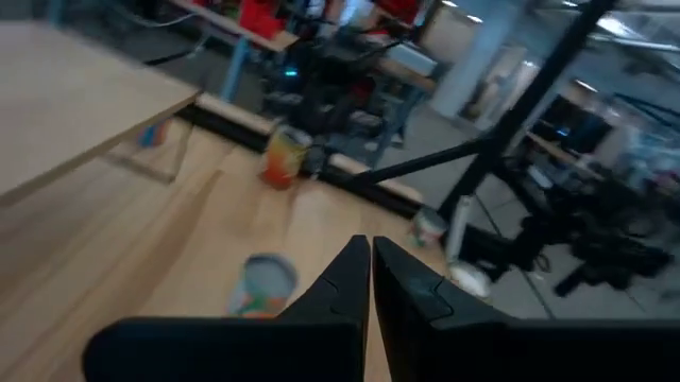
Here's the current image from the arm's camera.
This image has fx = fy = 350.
### How far does the camera sit from the tall can at [289, 143] (centimeters)?
60.7

### Can the hand, opened 2.7 cm, get around the tall can at [289, 143]? Reply YES or NO.
NO

### If you measured the tall can at [289, 143] with a tape, what would you get along its longest side (centimeters)?
11.1

